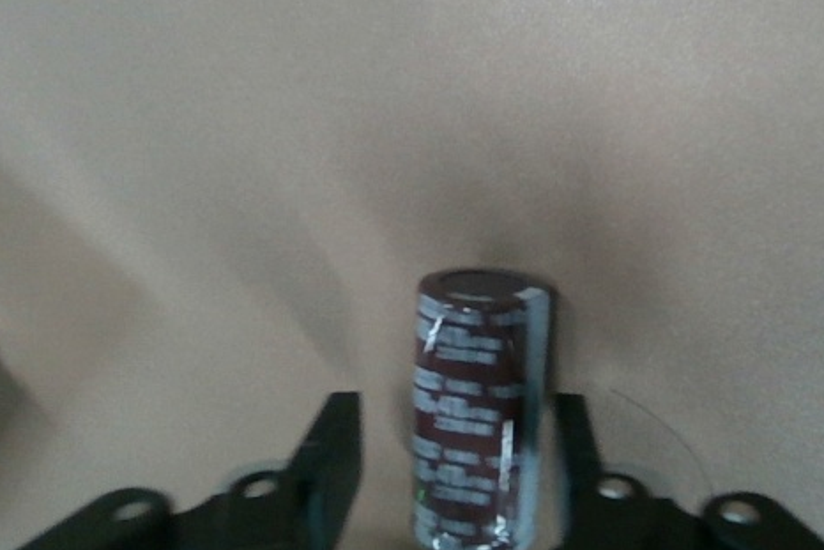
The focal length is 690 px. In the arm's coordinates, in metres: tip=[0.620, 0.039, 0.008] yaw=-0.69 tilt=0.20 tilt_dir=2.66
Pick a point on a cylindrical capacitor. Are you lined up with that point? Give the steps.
Cylindrical capacitor: pixel (476, 412)
Where the gripper would land: (454, 454)
Offset right in the image: about 0.010 m
Offset up in the image: about 0.018 m
Image right, in the arm's axes = (cos(yaw), sin(yaw)) = (cos(-0.69), sin(-0.69)) = (0.771, -0.637)
Image up, in the arm's axes = (-sin(yaw), cos(yaw)) = (0.637, 0.771)
Move = offset right * image right + offset up * image up = 0.010 * (0.771, -0.637) + 0.018 * (0.637, 0.771) = (0.019, 0.008) m
New position = tip + move = (0.620, 0.039) + (0.019, 0.008) = (0.639, 0.047) m
Length of the move = sqrt(0.019^2 + 0.008^2) = 0.021 m
Lined up (within 0.02 m)? 0.021 >= 0.02, so no
